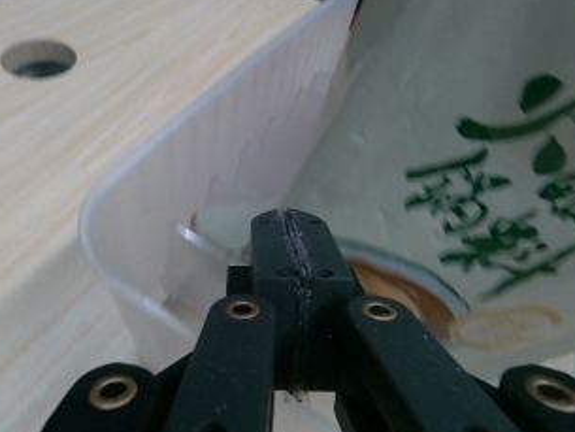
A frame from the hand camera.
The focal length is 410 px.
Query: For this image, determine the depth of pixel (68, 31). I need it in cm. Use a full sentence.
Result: The distance from the camera to pixel (68, 31) is 30.2 cm.
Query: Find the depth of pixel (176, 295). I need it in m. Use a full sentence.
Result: Pixel (176, 295) lies at roughly 0.191 m from the camera.
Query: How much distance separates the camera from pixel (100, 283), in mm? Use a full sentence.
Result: From the lens, pixel (100, 283) is about 187 mm away.
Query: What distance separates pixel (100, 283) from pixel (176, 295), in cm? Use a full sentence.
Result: The distance separating pixel (100, 283) and pixel (176, 295) is roughly 3.6 cm.
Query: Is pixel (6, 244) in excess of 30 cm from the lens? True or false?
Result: false
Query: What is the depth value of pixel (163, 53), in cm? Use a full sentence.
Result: The distance from the camera to pixel (163, 53) is 31.0 cm.
